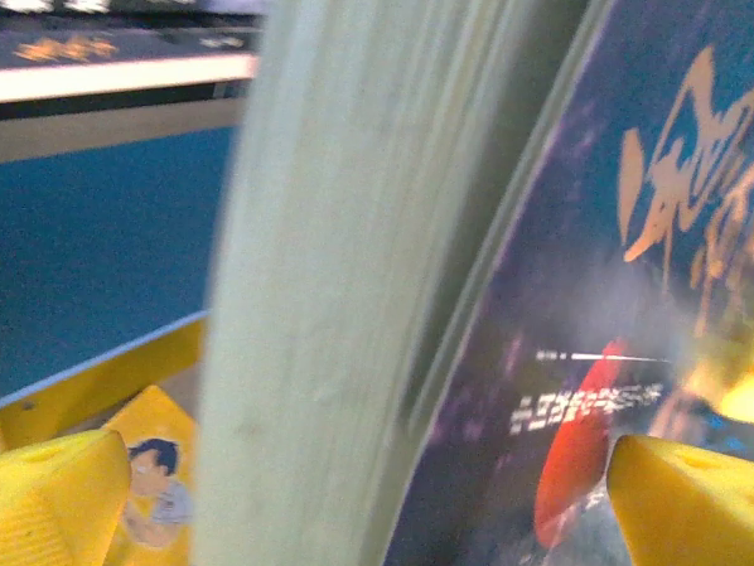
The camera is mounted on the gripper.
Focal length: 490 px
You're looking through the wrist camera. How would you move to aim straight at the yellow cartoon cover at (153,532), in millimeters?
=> Just 188mm left and 324mm down.
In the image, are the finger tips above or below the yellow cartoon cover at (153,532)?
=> The finger tips appear above the yellow cartoon cover at (153,532) in the image.
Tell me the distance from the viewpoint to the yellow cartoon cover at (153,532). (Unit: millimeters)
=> About 431mm from the camera.
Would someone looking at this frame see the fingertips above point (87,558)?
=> Yes.
